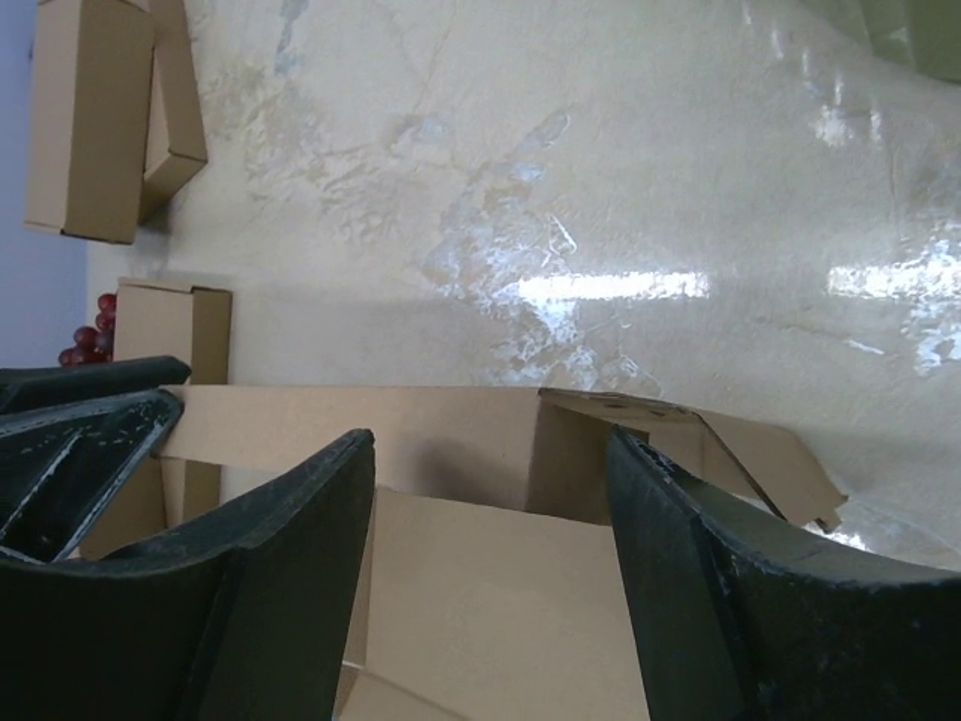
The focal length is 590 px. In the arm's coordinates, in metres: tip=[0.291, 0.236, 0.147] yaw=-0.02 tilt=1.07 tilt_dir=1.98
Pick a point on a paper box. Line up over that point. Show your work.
Paper box: at (165, 319)
Where the gripper would land: (486, 440)
Error right in the picture ≈ -0.382 m
Error up in the picture ≈ 0.071 m
Picture right, in the arm's axes = (cos(yaw), sin(yaw)) = (cos(-0.02), sin(-0.02)) = (1.000, -0.020)
Picture up, in the arm's axes = (-sin(yaw), cos(yaw)) = (0.020, 1.000)
Move = error right × picture right + error up × picture up = -0.382 × (1.000, -0.020) + 0.071 × (0.020, 1.000) = (-0.381, 0.079) m
Target = tip + move = (0.291, 0.236) + (-0.381, 0.079) = (-0.090, 0.315) m
Distance to move = √((-0.381)² + 0.079²) = 0.389 m
Lined up before the move (within 0.02 m)? 0.389 ≥ 0.02, so no
